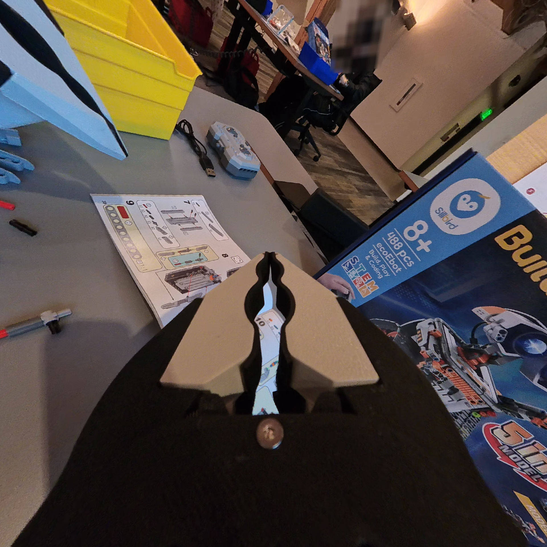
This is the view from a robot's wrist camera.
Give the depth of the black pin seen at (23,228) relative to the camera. 17.5 cm
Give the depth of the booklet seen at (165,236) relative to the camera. 24.4 cm
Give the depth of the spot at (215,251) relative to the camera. 26.2 cm
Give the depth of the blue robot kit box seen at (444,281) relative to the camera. 21.3 cm
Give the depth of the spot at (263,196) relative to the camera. 40.6 cm
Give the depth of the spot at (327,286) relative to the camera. 30.8 cm
